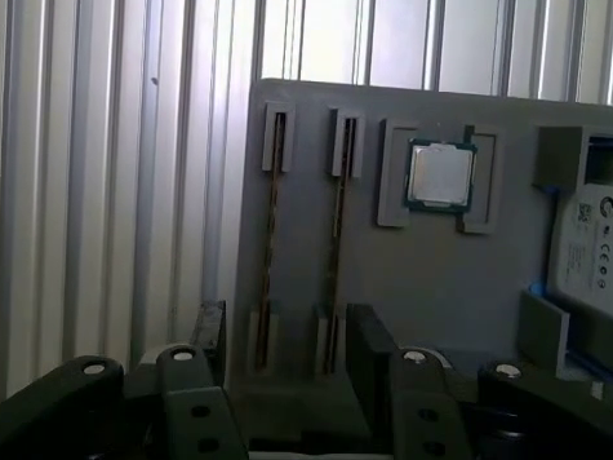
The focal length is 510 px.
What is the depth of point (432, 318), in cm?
28.1
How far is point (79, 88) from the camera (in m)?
0.284
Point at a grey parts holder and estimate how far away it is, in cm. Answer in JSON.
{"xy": [443, 277], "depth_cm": 28.0}
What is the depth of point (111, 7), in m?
0.281
